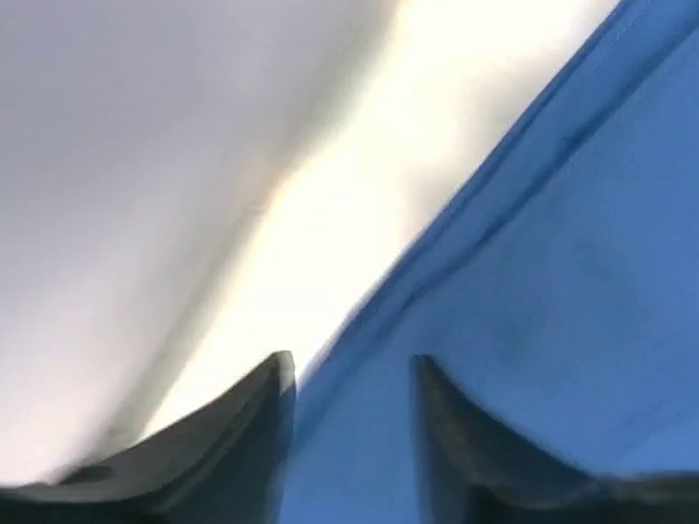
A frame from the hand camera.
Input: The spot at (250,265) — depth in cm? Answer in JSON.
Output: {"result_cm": 34.2}
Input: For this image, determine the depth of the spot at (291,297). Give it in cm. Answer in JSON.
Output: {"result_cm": 35.2}
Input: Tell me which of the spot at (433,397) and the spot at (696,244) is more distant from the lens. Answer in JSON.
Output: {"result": "spot at (696,244)"}
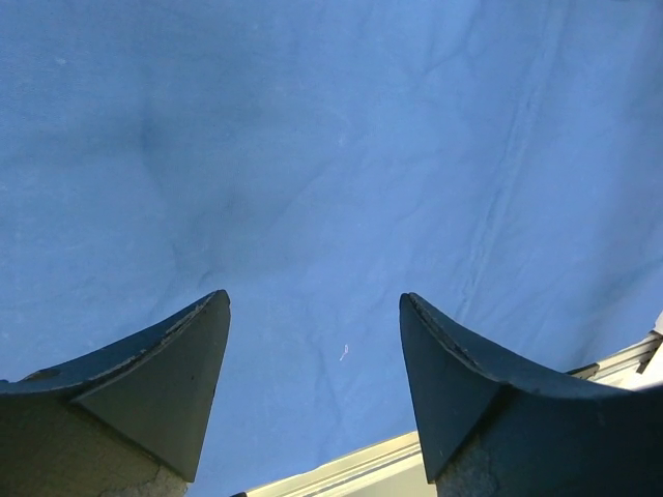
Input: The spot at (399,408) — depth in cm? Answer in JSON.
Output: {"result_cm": 44.4}
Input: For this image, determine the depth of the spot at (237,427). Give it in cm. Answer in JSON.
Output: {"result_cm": 34.1}
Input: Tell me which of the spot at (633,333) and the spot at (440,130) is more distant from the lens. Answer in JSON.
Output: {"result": "spot at (633,333)"}
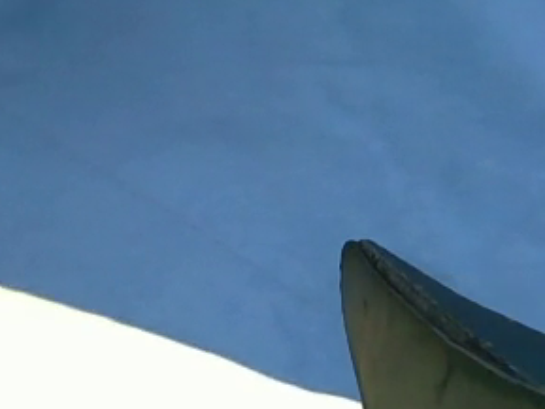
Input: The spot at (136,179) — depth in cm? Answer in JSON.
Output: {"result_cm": 26.8}
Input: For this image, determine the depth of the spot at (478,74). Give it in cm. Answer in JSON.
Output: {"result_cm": 29.4}
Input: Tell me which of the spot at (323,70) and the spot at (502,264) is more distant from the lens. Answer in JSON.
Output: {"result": "spot at (502,264)"}
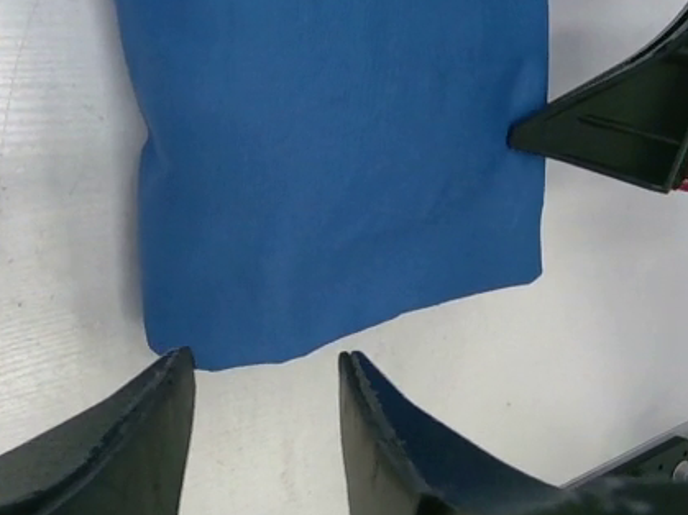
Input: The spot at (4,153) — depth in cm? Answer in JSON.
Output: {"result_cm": 27.1}
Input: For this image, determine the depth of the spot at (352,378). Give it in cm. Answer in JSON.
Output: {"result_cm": 12.2}
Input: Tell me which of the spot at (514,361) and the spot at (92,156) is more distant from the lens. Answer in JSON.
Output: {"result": "spot at (514,361)"}
